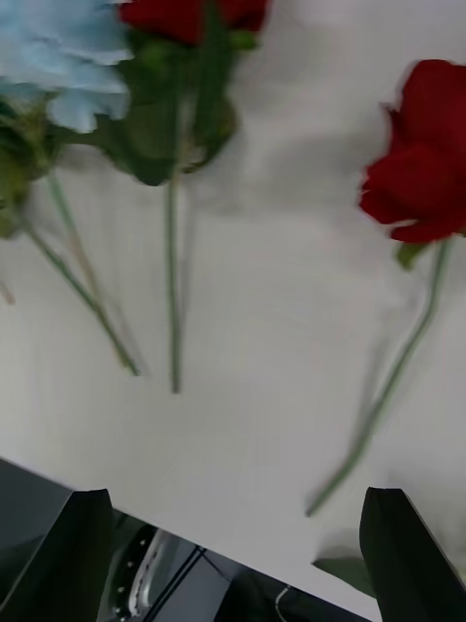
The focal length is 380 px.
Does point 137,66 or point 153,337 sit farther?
point 153,337

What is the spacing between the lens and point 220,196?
251mm

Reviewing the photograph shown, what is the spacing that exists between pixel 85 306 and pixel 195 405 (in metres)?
0.13

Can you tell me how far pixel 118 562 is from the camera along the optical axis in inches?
22.91

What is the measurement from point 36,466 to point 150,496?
16.8 cm

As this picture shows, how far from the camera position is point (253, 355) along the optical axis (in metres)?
0.28

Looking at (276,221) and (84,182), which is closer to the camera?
(276,221)

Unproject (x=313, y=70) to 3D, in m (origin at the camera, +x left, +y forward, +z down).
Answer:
(-0.046, 0.206, -0.132)

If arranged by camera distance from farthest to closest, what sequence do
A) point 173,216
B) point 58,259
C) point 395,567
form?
1. point 58,259
2. point 173,216
3. point 395,567

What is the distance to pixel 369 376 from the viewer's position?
0.25 metres

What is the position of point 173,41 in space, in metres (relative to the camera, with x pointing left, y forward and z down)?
(0.030, 0.206, -0.148)

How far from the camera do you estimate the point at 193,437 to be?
0.33m

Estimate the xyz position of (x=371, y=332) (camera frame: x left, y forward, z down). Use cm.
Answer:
(-9.0, 23.8, 1.3)

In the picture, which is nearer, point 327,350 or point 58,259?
point 327,350

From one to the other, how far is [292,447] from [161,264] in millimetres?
170

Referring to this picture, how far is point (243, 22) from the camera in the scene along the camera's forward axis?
199 mm

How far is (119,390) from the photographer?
350mm

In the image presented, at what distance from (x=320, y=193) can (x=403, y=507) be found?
17.7 centimetres

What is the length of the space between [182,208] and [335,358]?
14.6 cm

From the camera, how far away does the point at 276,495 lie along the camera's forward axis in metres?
0.31

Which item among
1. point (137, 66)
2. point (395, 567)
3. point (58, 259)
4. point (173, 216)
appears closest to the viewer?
point (395, 567)

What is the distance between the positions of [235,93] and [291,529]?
12.88 inches

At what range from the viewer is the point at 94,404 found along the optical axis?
0.37 m
